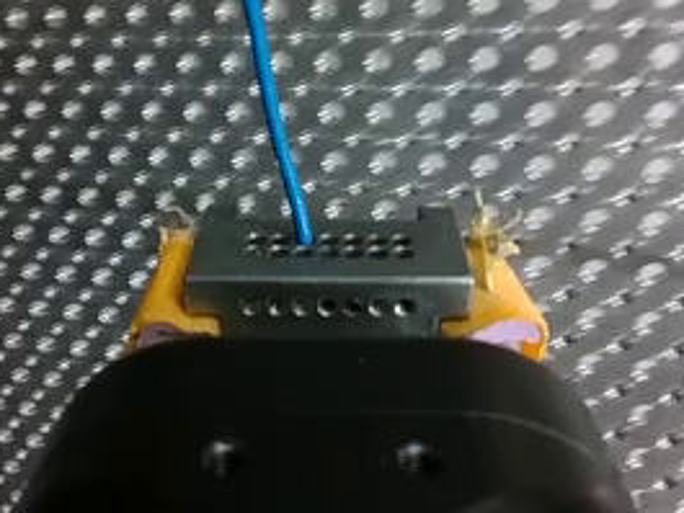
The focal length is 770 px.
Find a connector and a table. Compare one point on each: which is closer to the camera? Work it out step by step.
Connector: pixel (323, 287), depth ≈ 11.6 cm
Table: pixel (618, 88), depth ≈ 27.0 cm
Comparison: 11.6 < 27.0
Closer: connector
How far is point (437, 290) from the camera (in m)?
0.12
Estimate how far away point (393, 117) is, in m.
0.30
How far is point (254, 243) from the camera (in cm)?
12.4
